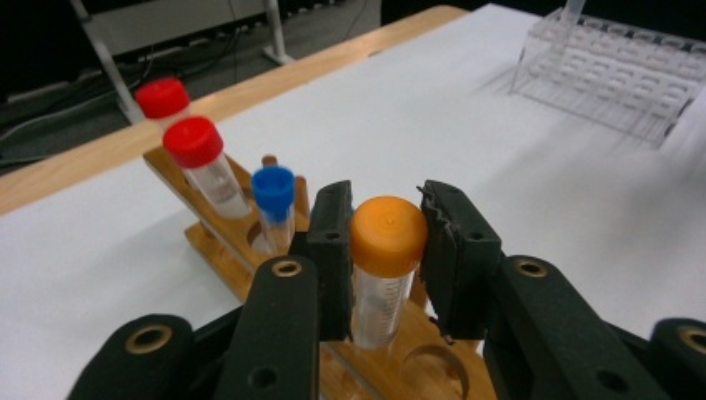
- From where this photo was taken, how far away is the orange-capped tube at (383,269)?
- Its depth is about 87 mm.
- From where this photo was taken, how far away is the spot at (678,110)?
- Its depth is about 316 mm.
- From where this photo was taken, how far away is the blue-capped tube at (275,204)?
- Its depth is about 125 mm.
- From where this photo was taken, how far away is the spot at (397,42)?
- Its depth is about 569 mm.
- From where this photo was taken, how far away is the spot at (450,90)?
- Its depth is about 421 mm.
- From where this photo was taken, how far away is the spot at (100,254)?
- Its depth is about 266 mm.
